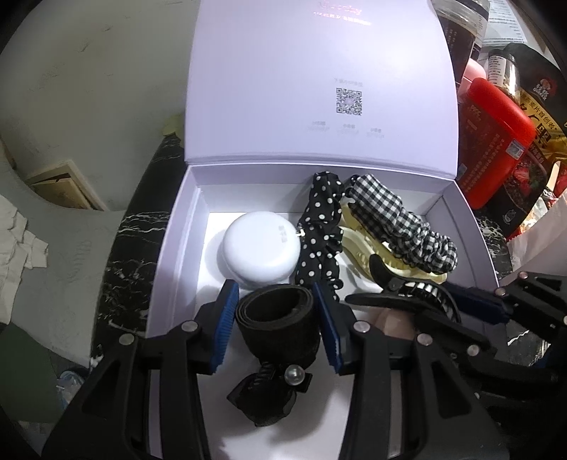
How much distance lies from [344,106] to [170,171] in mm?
189

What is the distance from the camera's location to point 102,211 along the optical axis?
22.92 inches

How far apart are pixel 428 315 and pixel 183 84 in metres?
0.440

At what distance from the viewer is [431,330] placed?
9.1cm

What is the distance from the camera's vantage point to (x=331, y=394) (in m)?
0.109

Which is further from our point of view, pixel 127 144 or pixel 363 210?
pixel 127 144

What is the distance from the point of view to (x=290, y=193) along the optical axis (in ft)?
0.534

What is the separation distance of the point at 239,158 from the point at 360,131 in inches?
3.33

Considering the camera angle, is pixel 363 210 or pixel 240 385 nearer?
pixel 240 385

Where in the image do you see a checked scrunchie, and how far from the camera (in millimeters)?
[400, 226], 122 millimeters

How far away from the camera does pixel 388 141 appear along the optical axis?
0.435ft

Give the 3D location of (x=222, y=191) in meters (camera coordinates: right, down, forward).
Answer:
(-0.041, -0.027, 0.159)

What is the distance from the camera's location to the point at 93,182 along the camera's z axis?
48.4 cm

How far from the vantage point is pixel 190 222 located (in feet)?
0.456

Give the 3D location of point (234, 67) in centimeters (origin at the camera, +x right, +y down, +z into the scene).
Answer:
(-2.8, -10.8, 11.6)

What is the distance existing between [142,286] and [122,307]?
2.8 cm

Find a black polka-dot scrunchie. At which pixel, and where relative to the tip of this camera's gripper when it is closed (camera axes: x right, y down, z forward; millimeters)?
(321, 234), offset (28, -30, 1)

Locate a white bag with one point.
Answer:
(539, 241)

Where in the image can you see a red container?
(496, 142)

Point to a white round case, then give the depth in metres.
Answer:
(260, 248), 0.127 metres

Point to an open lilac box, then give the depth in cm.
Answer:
[170, 248], 11.1 cm

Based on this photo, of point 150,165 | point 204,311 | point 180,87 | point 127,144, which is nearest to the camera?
point 204,311

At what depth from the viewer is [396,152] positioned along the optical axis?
135mm
